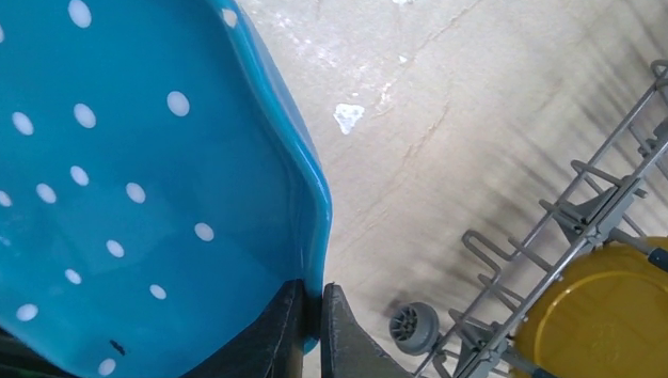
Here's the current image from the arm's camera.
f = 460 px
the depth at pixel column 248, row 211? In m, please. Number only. 0.152
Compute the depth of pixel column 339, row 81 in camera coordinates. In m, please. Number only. 0.245
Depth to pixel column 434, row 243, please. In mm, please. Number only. 317
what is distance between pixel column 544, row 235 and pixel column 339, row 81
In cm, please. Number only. 21.2
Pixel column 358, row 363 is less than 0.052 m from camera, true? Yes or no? No
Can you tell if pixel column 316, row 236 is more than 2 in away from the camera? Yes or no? Yes
